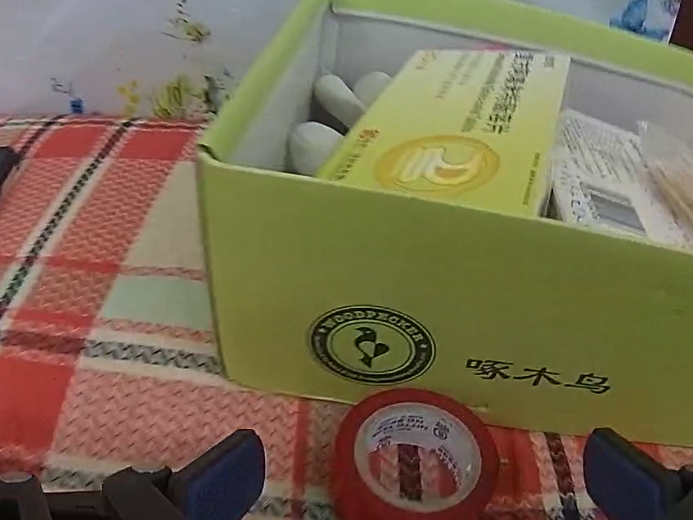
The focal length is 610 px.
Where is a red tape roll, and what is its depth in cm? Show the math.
Position in the image: (438, 423)
Endpoints: (334, 446), (488, 498)
Apparent span = sqrt((488 - 334)^2 + (498 - 446)^2) = 163 px
Actual span ≈ 4.5 cm
Depth = focal length * actual span / apparent span = 610 * 4.5 / 163 = 16.8 cm
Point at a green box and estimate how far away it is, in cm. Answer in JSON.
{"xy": [342, 291], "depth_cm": 15.5}
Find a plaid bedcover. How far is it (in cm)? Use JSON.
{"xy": [69, 364], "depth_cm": 18.0}
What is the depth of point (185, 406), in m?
0.18
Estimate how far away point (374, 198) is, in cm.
13.3
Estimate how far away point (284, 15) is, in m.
0.29
